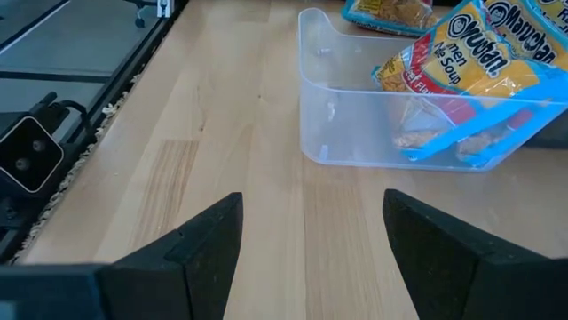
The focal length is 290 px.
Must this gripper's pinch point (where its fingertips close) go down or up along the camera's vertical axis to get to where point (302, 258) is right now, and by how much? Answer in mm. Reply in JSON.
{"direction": "down", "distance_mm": 49}

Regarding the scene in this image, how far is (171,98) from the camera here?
1.020 ft

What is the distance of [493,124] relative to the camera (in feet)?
0.69

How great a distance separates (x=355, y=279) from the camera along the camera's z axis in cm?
18.8

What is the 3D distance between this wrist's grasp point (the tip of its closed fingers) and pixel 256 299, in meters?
0.10

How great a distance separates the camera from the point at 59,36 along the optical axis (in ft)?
6.65

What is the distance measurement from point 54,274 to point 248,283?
0.536ft

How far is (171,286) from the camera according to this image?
0.05 metres

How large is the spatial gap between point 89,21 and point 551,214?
2.84 m

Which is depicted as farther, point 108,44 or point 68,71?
point 108,44

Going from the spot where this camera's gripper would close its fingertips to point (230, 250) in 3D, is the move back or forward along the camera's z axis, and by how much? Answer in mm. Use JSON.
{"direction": "back", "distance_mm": 20}

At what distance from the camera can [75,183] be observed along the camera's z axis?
0.758 ft

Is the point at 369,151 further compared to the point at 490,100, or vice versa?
the point at 369,151

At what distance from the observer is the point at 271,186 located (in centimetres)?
23.7

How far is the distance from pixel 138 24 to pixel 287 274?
8.425ft

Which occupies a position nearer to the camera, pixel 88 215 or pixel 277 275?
pixel 277 275

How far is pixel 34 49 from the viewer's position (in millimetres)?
1906

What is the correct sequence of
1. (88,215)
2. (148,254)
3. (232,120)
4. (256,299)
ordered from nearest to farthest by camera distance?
(148,254) → (256,299) → (88,215) → (232,120)

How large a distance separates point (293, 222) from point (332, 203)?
1.43 inches

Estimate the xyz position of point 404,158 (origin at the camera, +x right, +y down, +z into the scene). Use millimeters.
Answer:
(103, -1, 247)

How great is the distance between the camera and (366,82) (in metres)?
0.34

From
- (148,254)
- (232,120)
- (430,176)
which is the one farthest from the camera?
(232,120)

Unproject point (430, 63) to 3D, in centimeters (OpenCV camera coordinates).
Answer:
(12.2, -8.0, 23.8)

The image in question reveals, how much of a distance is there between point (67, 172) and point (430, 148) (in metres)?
0.30

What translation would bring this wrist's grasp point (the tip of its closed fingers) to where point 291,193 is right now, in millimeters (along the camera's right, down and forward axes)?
(-4, 9, 124)

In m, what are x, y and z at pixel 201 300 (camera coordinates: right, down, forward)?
(-0.020, 0.034, 0.069)

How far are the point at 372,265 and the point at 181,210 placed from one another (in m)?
0.14
